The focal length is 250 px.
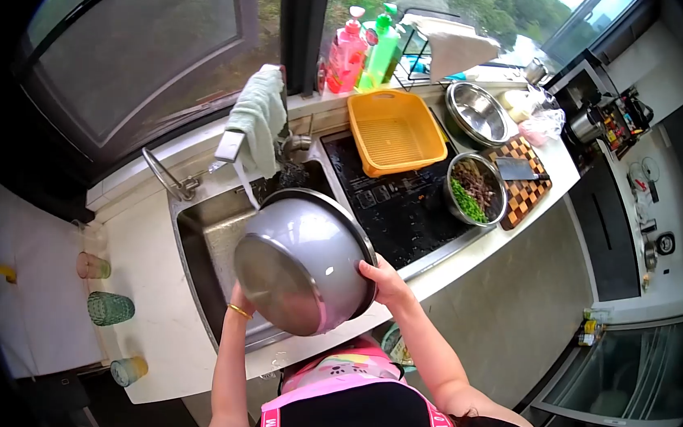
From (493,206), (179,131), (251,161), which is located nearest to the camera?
(251,161)

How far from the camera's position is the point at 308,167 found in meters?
0.697

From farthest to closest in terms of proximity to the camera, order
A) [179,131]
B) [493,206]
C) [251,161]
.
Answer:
1. [493,206]
2. [179,131]
3. [251,161]

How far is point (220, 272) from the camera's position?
71.4 cm

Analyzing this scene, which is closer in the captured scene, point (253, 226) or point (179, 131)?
point (253, 226)

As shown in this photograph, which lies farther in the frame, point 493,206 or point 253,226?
point 493,206

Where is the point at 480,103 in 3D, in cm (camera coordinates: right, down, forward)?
(50.0, -40.8, 74.9)

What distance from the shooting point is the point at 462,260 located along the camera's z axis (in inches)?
26.82

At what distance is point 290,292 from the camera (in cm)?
35.0

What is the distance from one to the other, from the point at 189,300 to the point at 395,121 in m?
0.790

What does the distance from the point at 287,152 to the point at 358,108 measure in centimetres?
25.9

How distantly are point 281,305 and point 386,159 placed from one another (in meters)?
0.495

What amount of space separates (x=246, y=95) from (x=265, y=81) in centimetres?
4.1

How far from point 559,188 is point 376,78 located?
92.5cm

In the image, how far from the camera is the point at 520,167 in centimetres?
75.7

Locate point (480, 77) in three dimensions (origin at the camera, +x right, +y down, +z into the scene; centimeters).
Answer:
(55.9, -56.3, 79.5)

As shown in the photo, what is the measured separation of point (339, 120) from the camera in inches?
28.05

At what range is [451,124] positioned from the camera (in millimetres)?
796

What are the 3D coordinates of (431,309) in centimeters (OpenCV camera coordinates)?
(51.5, 56.2, 130.8)

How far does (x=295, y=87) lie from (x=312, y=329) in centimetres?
57.3

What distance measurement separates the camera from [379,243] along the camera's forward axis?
0.648 meters

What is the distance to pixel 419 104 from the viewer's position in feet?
2.225
